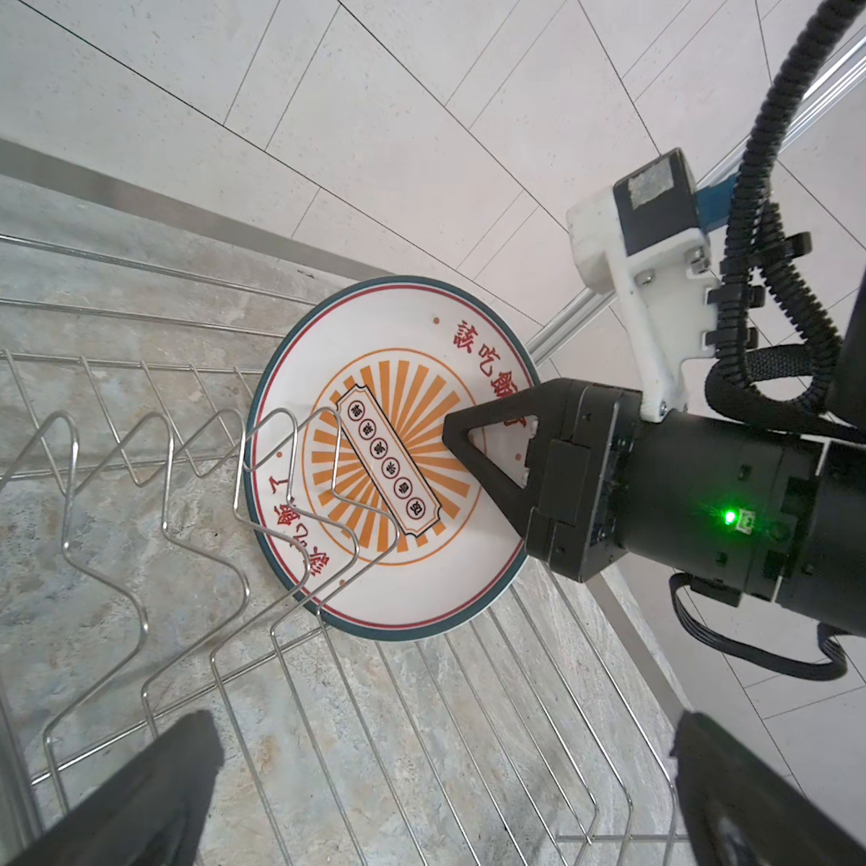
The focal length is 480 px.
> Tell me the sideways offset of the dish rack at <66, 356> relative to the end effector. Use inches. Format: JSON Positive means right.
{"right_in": -8.3}
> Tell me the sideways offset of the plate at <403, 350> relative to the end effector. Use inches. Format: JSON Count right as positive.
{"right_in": -0.8}
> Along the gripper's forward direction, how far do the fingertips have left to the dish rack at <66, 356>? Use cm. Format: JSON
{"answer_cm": 21.1}
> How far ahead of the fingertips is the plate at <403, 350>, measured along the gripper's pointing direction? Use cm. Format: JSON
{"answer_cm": 20.6}
